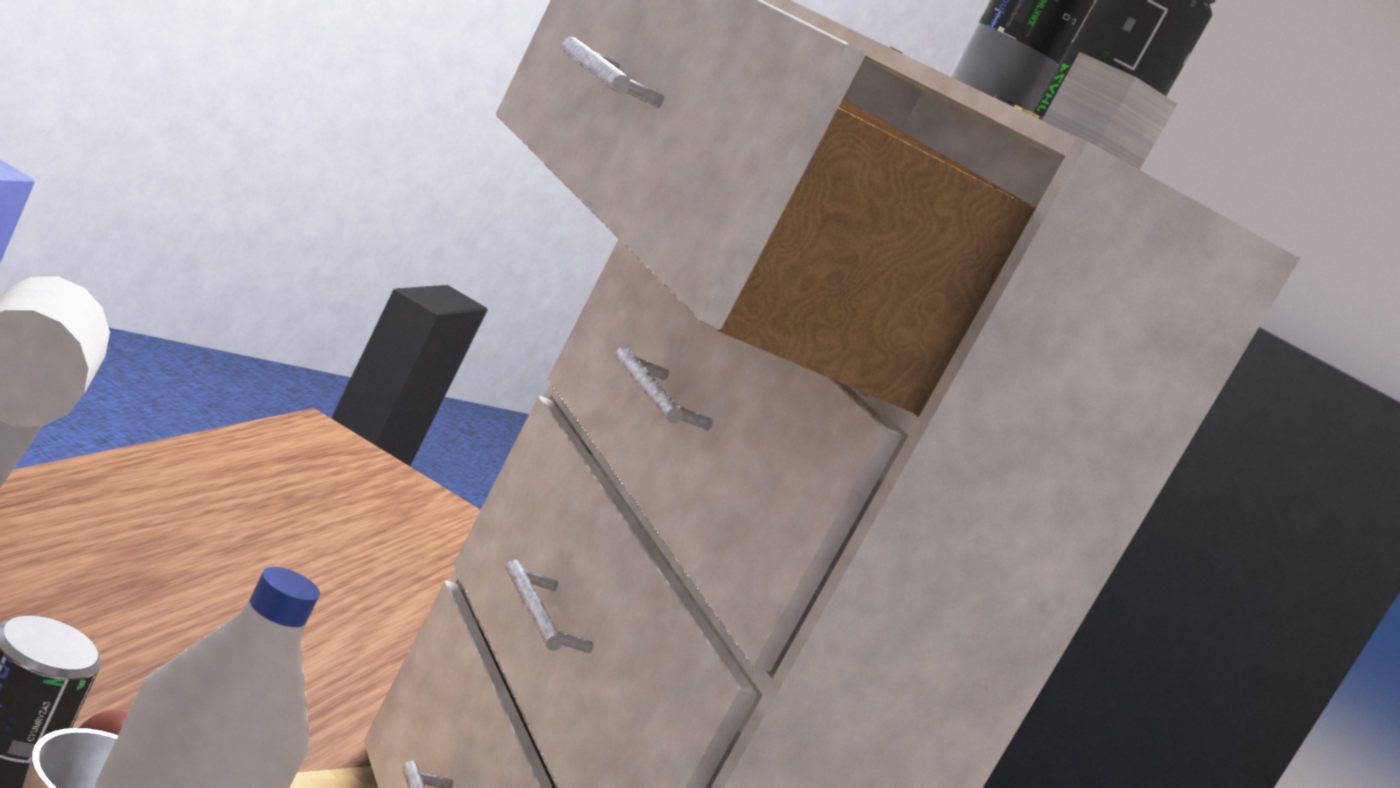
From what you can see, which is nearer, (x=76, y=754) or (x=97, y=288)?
(x=76, y=754)

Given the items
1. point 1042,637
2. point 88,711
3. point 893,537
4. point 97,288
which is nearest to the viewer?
point 893,537

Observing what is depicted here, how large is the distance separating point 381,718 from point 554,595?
265 millimetres

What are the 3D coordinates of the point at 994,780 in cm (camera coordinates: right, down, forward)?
(68.4, 89.8, 401.2)

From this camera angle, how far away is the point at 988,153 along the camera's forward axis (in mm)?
1233

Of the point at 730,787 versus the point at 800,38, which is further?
the point at 730,787

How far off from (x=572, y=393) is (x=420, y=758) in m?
0.29

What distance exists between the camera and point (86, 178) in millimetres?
4111

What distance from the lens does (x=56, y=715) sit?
3.460 feet

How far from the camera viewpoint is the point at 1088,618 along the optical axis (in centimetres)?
392.3

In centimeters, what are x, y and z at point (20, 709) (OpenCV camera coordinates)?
(-41.0, 19.0, 104.2)

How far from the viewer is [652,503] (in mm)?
1107

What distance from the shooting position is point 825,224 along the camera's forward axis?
2.824ft

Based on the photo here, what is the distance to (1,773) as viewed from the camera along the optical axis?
105.3cm

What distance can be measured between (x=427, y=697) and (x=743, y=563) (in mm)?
408

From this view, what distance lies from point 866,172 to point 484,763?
0.54 m

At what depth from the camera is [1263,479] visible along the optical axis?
149.55 inches
